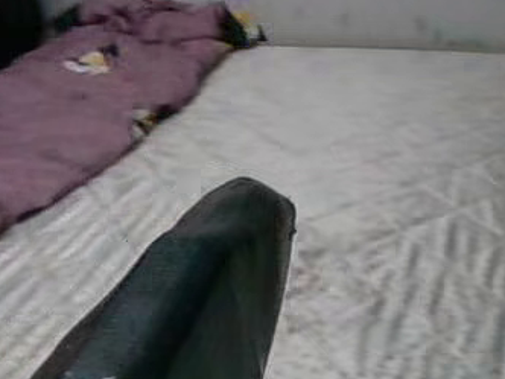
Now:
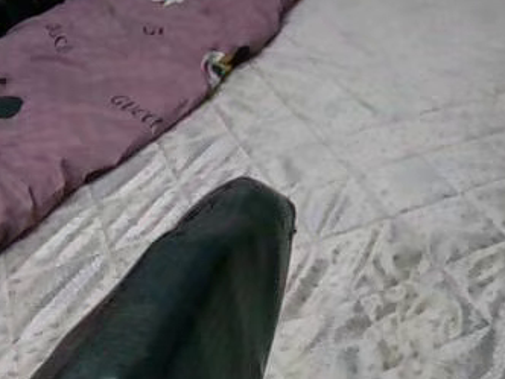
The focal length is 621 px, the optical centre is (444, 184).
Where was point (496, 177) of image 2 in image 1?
[390, 188]
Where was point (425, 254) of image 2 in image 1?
[328, 249]
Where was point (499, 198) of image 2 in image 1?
[392, 203]
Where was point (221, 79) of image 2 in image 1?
[144, 133]
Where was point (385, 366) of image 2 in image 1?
[290, 330]
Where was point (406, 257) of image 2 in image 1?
[312, 253]
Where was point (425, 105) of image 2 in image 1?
[329, 140]
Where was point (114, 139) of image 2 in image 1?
[44, 184]
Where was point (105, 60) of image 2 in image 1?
[34, 122]
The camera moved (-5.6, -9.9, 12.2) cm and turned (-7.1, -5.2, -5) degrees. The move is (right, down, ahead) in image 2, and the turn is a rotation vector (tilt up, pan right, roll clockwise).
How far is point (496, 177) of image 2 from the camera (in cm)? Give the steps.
Match in image 1: (390, 188)
Lens distortion: small
Corrected for the turn = (390, 188) rotated by (7.1, 5.2, 5) degrees = (450, 109)
Disparity in y = 109 − 177 = -68 px
Pixels from centre = 109 − 184 = -75 px
Depth = (focal length × move down − pixels from centre × move ahead) ÷ disparity = (621 × (-9.9) − (-75) × 12.2) ÷ (-68) = (-6147.9 − (-915)) ÷ (-68) = -5232.9 ÷ (-68) = 77.0 cm
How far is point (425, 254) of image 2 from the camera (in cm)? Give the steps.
Match in image 1: (328, 249)
Lens distortion: small
Corrected for the turn = (328, 249) rotated by (7.1, 5.2, 5) degrees = (384, 164)
Disparity in y = 164 − 254 = -90 px
Pixels from centre = 164 − 184 = -20 px
Depth = (focal length × move down − pixels from centre × move ahead) ÷ disparity = (621 × (-9.9) − (-20) × 12.2) ÷ (-90) = (-6147.9 − (-244)) ÷ (-90) = -5903.9 ÷ (-90) = 65.6 cm
